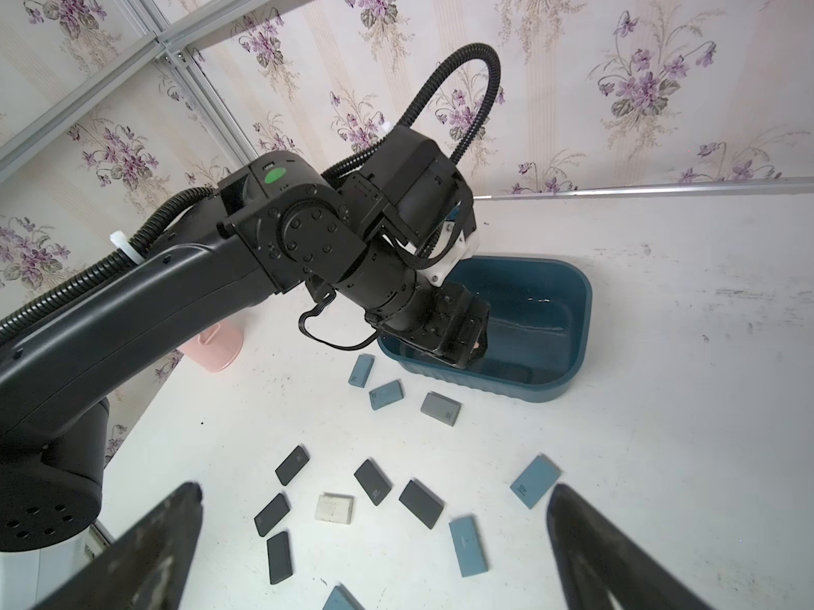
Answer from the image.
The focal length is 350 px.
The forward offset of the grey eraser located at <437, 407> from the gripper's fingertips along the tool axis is 274 mm.
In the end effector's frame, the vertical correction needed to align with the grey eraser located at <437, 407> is 212 mm down.
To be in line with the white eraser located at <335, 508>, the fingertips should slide 41 mm to the left.
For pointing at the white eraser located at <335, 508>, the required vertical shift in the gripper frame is down.
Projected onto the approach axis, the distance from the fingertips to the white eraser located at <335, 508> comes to 209 mm.
